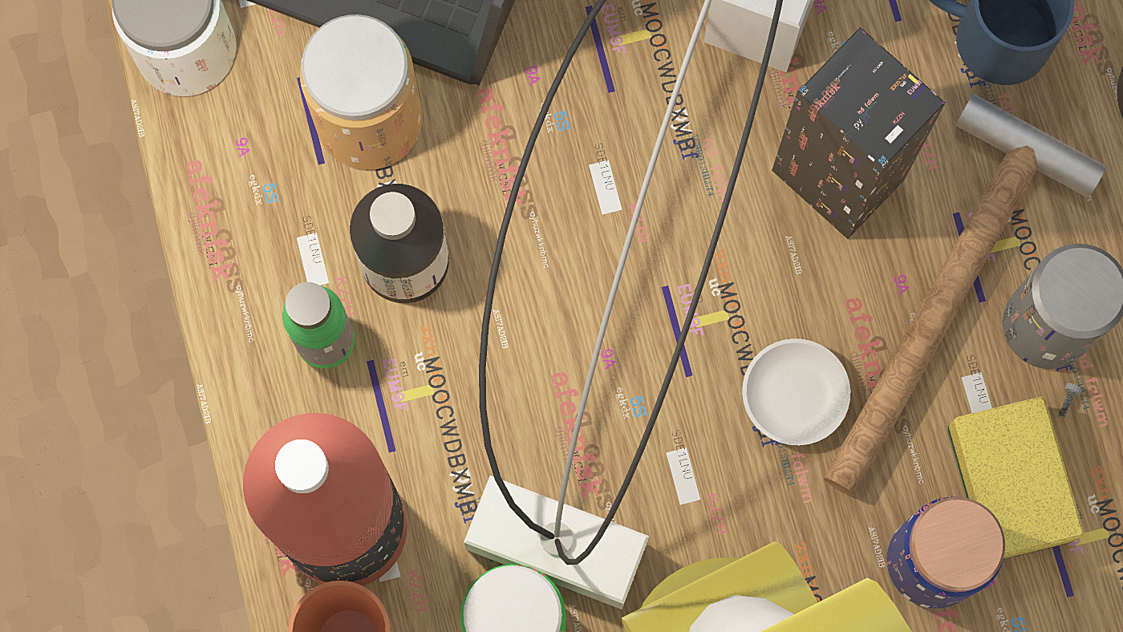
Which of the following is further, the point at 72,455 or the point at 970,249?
the point at 72,455

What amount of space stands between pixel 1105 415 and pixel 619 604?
380 mm

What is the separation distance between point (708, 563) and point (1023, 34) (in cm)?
46.4

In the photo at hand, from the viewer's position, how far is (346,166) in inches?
71.17

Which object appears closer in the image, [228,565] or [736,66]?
[736,66]

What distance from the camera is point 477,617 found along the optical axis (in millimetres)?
1611

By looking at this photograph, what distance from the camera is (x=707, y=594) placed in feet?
5.286

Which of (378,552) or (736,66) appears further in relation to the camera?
(736,66)

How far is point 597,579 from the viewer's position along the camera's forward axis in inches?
66.79

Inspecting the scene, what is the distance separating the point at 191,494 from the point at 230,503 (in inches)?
26.87

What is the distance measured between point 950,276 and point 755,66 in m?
0.215

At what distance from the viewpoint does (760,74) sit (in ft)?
4.931

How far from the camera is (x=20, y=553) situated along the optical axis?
7.920ft

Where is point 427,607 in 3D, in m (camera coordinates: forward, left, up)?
(1.742, 0.095, -0.207)

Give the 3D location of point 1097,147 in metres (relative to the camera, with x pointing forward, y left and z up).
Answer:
(1.811, -0.395, 0.124)

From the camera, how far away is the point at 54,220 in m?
2.482

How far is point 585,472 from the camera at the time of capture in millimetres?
1762
